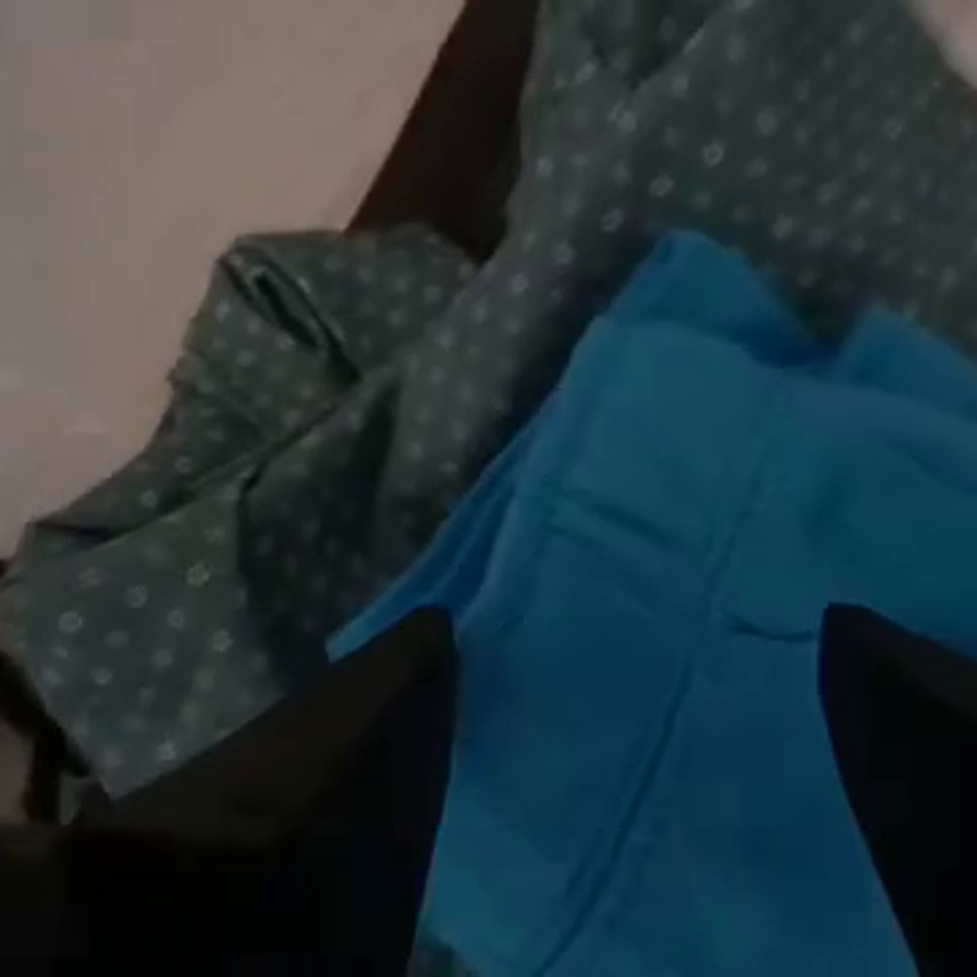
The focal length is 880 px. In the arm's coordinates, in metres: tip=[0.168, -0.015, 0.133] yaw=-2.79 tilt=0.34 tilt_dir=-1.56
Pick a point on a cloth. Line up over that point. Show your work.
Cloth: at (744, 479)
Spot straight below the gripper: (616, 611)
Error right in the picture ≈ 0.021 m
Error up in the picture ≈ 0.021 m
Picture right, in the arm's axes = (cos(yaw), sin(yaw)) = (cos(-2.79), sin(-2.79)) = (-0.939, -0.344)
Picture up, in the arm's axes = (-sin(yaw), cos(yaw)) = (0.344, -0.939)
Move = error right × picture right + error up × picture up = 0.021 × (-0.939, -0.344) + 0.021 × (0.344, -0.939) = (-0.012, -0.027) m
New position = tip + move = (0.168, -0.015) + (-0.012, -0.027) = (0.156, -0.042) m
Distance to move = √((-0.012)² + (-0.027)²) = 0.030 m
Lined up before the move (within 0.02 m)? 0.030 ≥ 0.02, so no
